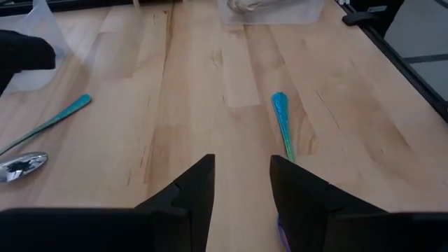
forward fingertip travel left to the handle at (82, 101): 21 centimetres
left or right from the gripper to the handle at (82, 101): Left
